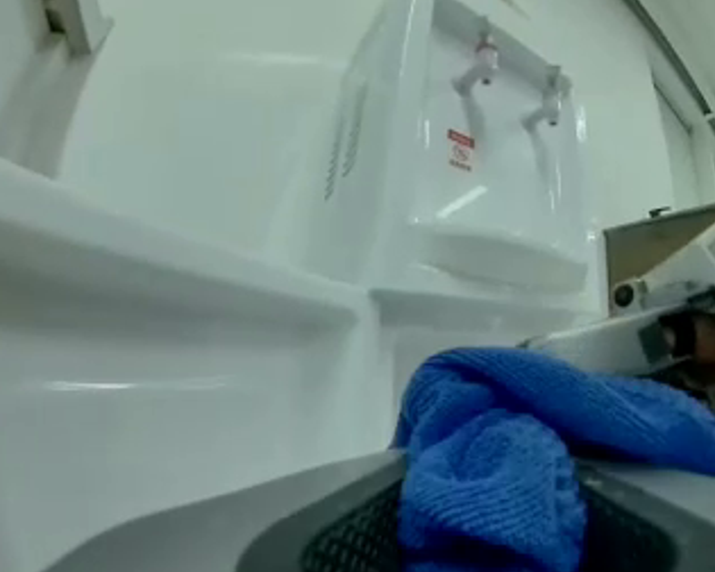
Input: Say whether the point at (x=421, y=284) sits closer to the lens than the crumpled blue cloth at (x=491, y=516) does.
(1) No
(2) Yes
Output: 1
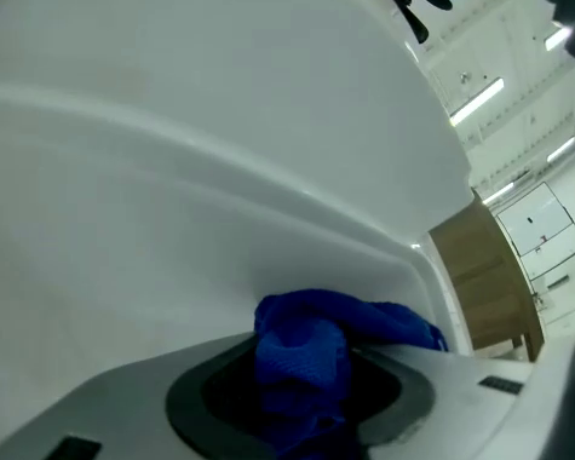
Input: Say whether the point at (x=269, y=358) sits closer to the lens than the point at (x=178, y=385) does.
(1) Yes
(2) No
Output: 2
